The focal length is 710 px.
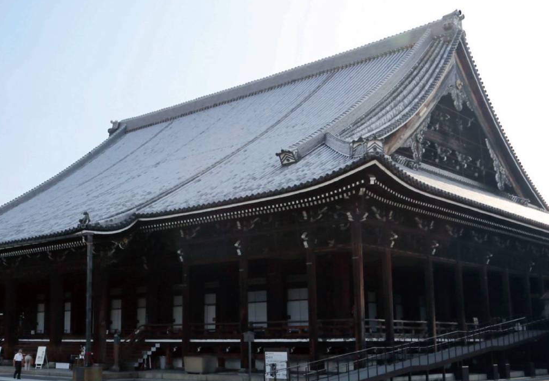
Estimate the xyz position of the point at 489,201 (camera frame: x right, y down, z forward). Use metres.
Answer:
(8.93, 0.47, 29.55)

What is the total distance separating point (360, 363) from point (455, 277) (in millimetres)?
7991

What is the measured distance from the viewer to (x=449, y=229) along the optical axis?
27.1 metres

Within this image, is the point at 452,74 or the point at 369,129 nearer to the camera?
the point at 369,129

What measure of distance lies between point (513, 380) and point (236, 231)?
11.6 m

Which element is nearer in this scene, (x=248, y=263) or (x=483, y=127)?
(x=248, y=263)

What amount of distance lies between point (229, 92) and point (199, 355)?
19605mm

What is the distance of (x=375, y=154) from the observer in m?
20.0

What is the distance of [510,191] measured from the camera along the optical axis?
37.0 m

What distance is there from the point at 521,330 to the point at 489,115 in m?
10.6

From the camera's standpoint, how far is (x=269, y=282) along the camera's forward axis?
27.1 m

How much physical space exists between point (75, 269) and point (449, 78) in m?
18.0

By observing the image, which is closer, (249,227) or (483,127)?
(249,227)

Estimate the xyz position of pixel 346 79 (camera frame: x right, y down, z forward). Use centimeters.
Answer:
(357, -543, 3497)

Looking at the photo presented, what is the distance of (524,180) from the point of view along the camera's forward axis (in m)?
37.1

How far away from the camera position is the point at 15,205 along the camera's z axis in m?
39.7

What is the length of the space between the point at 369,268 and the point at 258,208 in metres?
7.12

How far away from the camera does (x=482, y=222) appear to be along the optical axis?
90.4 ft

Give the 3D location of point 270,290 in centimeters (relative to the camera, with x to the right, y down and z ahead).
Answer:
(-16, 379, 2700)

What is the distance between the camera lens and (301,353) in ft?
83.1

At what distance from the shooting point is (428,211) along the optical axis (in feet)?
81.8
